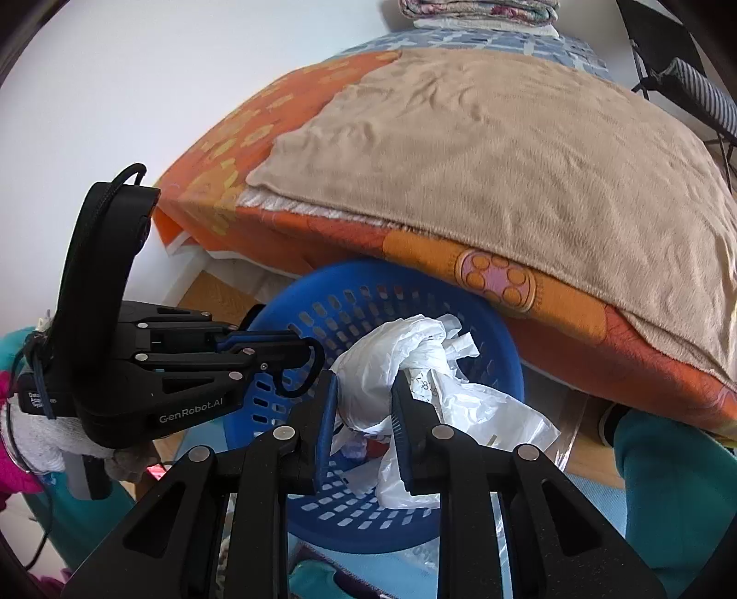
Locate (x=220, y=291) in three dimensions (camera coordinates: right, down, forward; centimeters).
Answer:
(-38.5, -3.8, 69.9)

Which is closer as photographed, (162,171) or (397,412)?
(397,412)

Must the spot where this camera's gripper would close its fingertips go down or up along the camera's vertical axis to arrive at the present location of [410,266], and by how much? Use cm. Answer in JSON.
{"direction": "up", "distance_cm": 6.3}

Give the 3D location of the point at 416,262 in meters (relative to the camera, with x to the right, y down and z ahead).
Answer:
(0.035, -0.028, 0.182)

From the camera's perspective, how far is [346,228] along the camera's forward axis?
210 mm

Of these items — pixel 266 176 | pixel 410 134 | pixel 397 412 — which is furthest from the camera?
pixel 266 176

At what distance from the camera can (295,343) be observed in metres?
0.180

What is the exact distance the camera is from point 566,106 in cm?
21.1

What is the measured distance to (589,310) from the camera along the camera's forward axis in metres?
0.131

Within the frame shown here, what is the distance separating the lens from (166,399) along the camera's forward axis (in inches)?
3.45

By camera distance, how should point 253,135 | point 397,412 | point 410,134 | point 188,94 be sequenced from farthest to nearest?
point 188,94 → point 253,135 → point 410,134 → point 397,412

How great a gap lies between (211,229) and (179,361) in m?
0.385

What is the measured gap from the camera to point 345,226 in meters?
0.212

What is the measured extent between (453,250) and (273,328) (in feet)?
0.617

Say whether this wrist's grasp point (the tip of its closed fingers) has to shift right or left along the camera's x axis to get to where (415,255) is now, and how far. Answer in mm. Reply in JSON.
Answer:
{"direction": "right", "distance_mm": 34}

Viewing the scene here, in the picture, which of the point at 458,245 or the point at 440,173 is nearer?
the point at 458,245

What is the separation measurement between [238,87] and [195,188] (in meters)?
0.535

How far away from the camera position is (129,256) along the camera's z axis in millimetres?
74

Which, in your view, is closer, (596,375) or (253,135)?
(596,375)

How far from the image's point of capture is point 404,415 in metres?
0.085

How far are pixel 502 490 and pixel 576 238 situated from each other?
16.5 cm

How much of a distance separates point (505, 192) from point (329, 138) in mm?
198

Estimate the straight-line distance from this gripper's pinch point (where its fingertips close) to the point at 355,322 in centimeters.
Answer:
20.9

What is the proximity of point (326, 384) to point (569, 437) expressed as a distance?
1.388 feet

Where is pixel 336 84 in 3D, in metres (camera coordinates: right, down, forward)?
(-0.051, -0.437, 0.431)

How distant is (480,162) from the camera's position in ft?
0.640

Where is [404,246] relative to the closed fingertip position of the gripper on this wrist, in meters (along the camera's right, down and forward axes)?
(0.027, -0.076, 0.057)
